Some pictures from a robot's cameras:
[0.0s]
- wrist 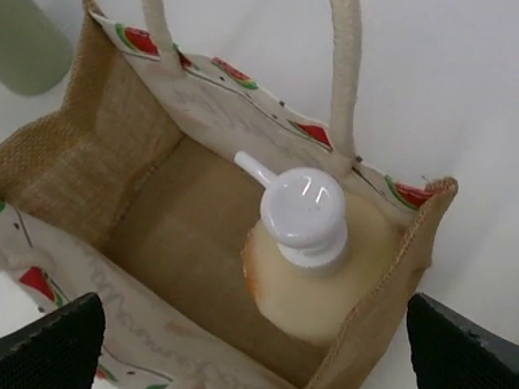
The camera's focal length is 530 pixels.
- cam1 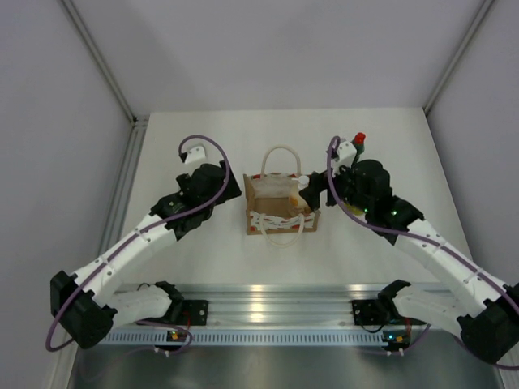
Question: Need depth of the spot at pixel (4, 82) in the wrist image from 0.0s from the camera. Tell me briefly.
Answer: 0.460 m or so.

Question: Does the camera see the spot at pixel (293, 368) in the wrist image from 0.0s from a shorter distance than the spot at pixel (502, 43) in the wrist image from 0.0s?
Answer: yep

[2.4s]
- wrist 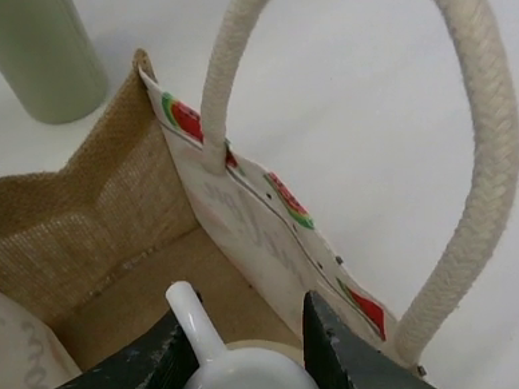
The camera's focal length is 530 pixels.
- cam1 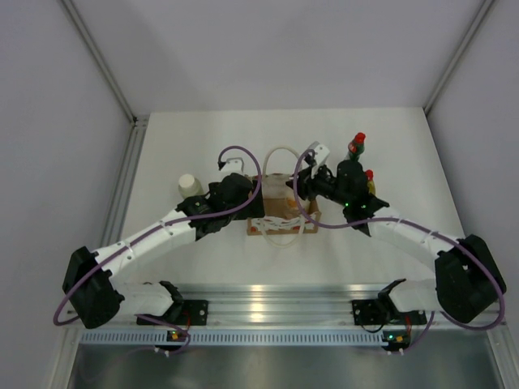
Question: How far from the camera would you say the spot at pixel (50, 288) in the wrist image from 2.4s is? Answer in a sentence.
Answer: It's about 0.267 m away.

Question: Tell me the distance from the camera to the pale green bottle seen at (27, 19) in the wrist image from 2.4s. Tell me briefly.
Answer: Somewhere near 0.340 m.

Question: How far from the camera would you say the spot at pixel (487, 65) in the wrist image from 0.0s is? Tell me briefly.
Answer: Looks like 0.398 m.

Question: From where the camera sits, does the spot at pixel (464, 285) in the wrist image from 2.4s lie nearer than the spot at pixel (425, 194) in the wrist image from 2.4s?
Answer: yep

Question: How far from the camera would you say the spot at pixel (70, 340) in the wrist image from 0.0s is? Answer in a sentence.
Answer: The spot at pixel (70, 340) in the wrist image from 0.0s sits about 0.119 m away.

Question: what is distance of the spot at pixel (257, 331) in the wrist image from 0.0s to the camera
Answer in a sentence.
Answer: The depth is 0.355 m.

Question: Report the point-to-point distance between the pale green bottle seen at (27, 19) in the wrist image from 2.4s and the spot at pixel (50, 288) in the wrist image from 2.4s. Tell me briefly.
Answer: About 0.179 m apart.

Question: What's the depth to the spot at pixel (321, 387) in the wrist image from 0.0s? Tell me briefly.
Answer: About 0.218 m from the camera.

